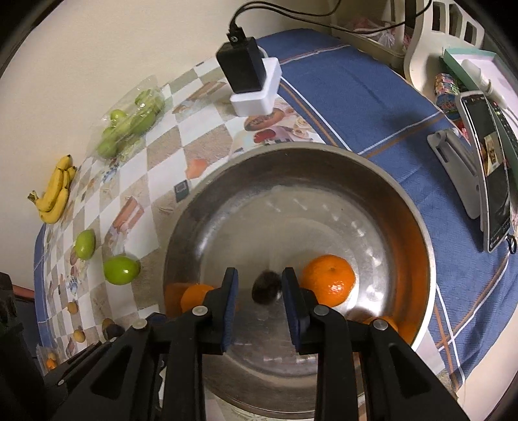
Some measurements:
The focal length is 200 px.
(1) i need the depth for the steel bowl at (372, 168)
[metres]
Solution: 0.137 m
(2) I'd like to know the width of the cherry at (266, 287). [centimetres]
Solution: 2.4 cm
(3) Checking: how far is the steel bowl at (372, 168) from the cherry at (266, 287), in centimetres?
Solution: 13.4 cm
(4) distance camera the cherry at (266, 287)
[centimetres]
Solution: 16.8 cm
